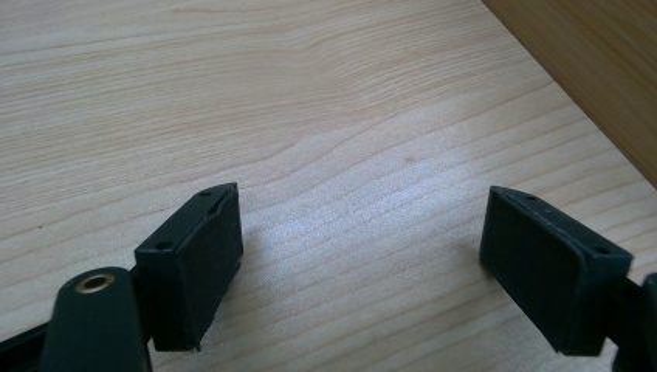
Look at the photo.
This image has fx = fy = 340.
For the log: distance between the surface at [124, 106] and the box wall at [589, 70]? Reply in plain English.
Looks like 180mm.

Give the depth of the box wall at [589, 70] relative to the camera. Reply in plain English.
The box wall at [589, 70] sits about 126mm away.

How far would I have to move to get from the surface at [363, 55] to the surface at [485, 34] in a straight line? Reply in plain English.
About 59mm apart.

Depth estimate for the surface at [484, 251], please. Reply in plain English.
Around 100mm.

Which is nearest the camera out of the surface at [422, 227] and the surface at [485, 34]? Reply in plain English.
The surface at [422, 227], I think.

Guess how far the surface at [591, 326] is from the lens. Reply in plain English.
62mm, roughly.

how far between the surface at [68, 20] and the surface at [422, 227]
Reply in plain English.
Looks like 187mm.

